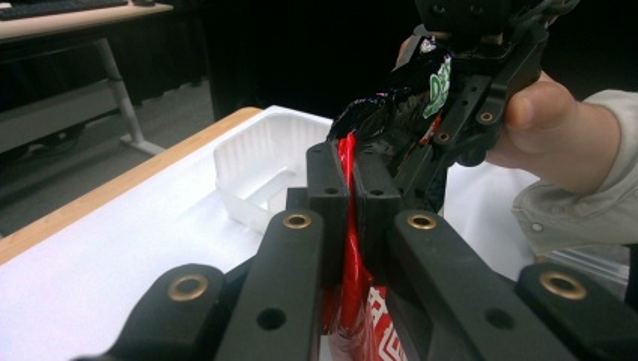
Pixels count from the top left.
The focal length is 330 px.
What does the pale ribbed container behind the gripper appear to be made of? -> It looks like thin, translucent plastic.
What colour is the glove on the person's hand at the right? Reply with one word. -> Bare
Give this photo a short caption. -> Grippers holding a shiny packet
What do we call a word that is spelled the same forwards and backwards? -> It is called a palindrome.
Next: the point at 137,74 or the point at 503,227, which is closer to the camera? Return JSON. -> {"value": "point at 503,227"}
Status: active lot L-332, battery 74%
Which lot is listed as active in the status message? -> Lot L-332
